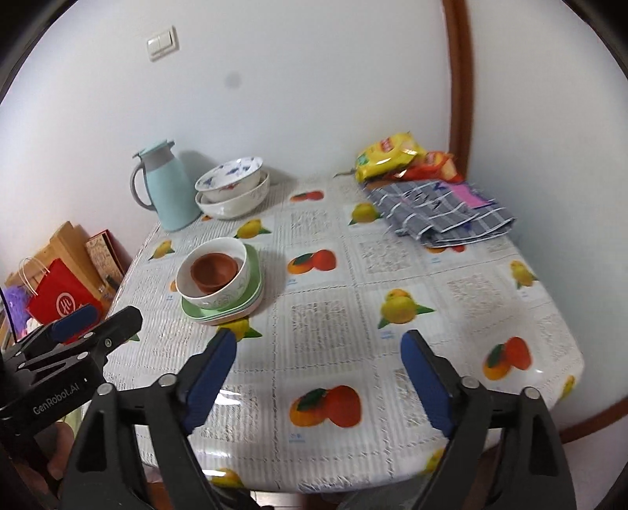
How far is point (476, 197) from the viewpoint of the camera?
0.433m

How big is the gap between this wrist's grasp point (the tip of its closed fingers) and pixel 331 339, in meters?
0.187

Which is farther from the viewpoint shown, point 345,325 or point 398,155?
point 398,155

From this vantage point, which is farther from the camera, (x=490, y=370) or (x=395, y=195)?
(x=395, y=195)

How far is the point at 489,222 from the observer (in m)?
0.384

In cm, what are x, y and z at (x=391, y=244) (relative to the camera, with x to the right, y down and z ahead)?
(12.9, -4.1, 41.8)

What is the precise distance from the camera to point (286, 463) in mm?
198

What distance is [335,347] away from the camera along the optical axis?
11.68 inches

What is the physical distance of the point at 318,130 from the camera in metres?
0.589

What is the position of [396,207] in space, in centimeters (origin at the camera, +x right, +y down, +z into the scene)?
(14.2, -10.9, 41.9)

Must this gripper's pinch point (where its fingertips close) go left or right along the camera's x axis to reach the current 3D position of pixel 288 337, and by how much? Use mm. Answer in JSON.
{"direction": "left", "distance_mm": 42}

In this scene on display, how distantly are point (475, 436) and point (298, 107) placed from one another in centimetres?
69.0

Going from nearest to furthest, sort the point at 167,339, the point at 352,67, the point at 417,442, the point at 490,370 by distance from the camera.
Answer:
the point at 417,442 < the point at 490,370 < the point at 167,339 < the point at 352,67

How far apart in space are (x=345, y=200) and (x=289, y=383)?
41.5 centimetres

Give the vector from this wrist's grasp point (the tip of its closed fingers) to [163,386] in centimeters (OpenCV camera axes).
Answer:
(-6.0, 0.9, -5.9)

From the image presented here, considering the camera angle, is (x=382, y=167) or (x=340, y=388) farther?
(x=382, y=167)

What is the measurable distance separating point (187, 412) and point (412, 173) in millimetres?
614

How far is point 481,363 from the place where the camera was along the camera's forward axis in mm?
241

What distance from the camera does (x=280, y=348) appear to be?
1.000 feet

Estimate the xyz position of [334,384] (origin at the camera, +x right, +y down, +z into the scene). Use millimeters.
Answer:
(18, 139, 262)

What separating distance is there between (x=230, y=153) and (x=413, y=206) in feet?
1.651

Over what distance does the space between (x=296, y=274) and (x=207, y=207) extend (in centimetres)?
27.9

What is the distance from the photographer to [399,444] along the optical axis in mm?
199

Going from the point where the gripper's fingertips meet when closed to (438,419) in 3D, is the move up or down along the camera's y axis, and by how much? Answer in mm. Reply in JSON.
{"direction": "down", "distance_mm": 21}

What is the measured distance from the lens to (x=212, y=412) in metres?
0.245

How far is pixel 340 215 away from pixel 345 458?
439 millimetres

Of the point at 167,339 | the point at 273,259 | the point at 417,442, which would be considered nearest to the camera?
the point at 417,442
